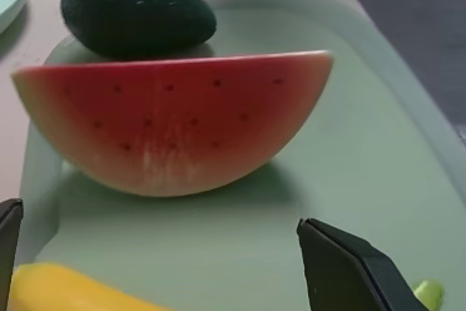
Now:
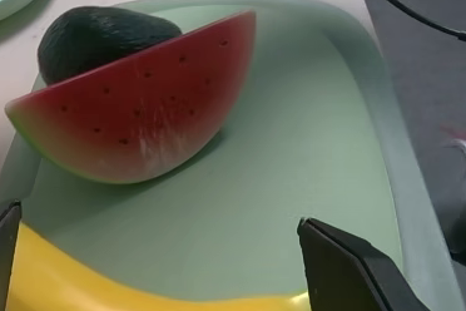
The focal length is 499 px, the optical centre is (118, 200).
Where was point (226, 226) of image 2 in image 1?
[282, 242]
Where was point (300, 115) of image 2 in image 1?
[324, 116]
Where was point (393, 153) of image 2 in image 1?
[432, 143]
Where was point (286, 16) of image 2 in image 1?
[279, 18]
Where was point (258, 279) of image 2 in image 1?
hidden
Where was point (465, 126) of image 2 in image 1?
hidden
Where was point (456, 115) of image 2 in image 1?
hidden
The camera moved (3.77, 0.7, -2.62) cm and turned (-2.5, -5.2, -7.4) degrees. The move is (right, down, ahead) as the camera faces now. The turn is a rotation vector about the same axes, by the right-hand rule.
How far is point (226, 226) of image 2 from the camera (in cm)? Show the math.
Match in image 1: (282, 242)
Lens distortion: small
Without the rotation = (282, 242) rotated by (2.5, 5.2, 7.4) degrees = (327, 246)
Parallax in x = 327 - 226 = 101 px
Pixels from centre = 327 - 118 = 209 px
Depth = (focal length * move right - pixels from centre * move ahead) / parallax = (499 * 3.77 - 209 * (-2.62)) / 101 = (1881.23 - (-547.58)) / 101 = 2428.81 / 101 = 24.0 cm
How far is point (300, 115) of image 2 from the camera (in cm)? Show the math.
Match in image 1: (324, 116)
Lens distortion: small
Without the rotation = (324, 116) rotated by (2.5, 5.2, 7.4) degrees = (392, 121)
Parallax in x = 392 - 300 = 92 px
Pixels from centre = 392 - 118 = 274 px
Depth = (focal length * move right - pixels from centre * move ahead) / parallax = (499 * 3.77 - 274 * (-2.62)) / 92 = (1881.23 - (-717.88)) / 92 = 2599.11 / 92 = 28.3 cm
